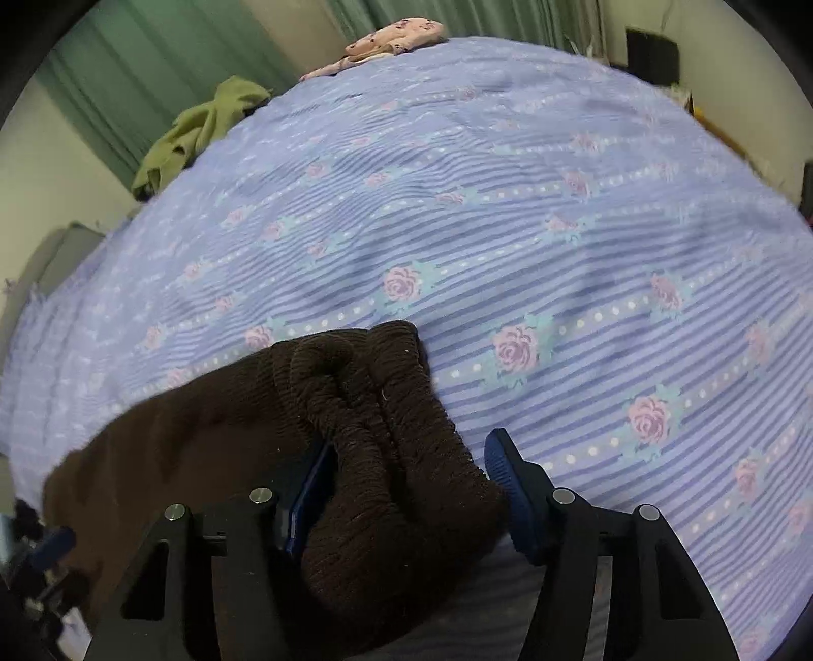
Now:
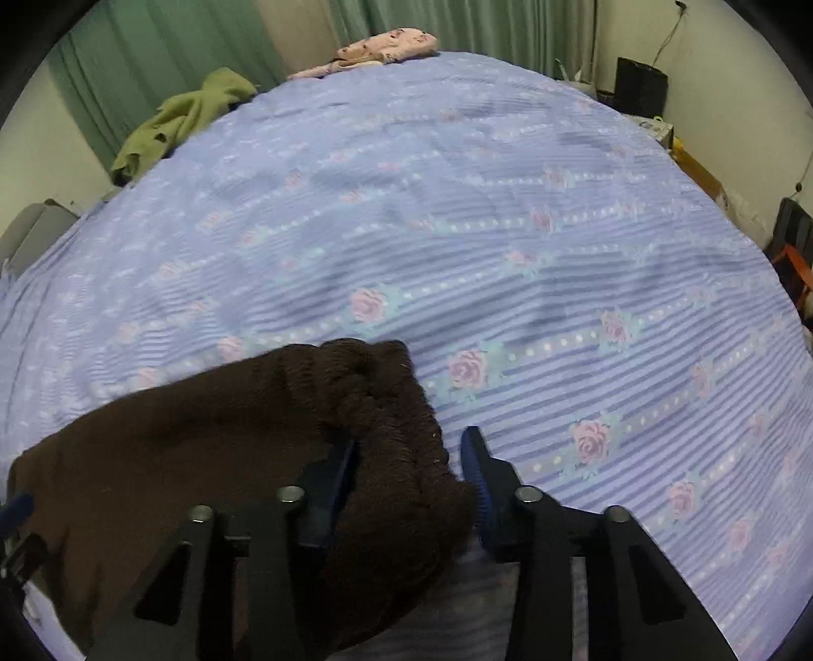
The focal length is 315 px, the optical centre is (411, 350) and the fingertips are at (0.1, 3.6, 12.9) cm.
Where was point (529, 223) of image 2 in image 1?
[565, 188]
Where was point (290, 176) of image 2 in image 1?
[312, 166]
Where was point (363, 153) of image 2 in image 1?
[384, 136]
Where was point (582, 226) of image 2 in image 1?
[619, 189]
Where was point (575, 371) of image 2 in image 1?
[628, 342]
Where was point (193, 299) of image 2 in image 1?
[220, 296]
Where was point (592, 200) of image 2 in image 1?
[625, 162]
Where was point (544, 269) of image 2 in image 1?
[587, 232]
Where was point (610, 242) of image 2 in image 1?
[651, 201]
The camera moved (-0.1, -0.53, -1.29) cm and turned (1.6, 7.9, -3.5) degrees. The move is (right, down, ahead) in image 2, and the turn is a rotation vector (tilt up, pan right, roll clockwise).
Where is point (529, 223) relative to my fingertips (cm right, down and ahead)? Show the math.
In image 1: (565, 188)
Lens distortion: too large to triangulate
Depth ~ 18.4 cm
Right of the camera ~ 7.8 cm
Down from the camera ~ -8.3 cm
From the fingertips = (right, down, depth) - fingertips = (7.8, -8.3, 18.4) - (0.1, 3.6, 12.9) = (7.7, -11.9, 5.5) cm
Would closing now pinch that exact spot? no
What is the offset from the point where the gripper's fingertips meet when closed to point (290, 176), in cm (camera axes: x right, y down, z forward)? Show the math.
In image 1: (312, 166)
Lens distortion: too large to triangulate
Depth ~ 24.3 cm
Right of the camera ~ -11.2 cm
Down from the camera ~ -16.1 cm
From the fingertips = (right, down, depth) - fingertips = (-11.2, -16.1, 24.3) - (0.1, 3.6, 12.9) = (-11.3, -19.7, 11.4) cm
Would closing now pinch that exact spot? no
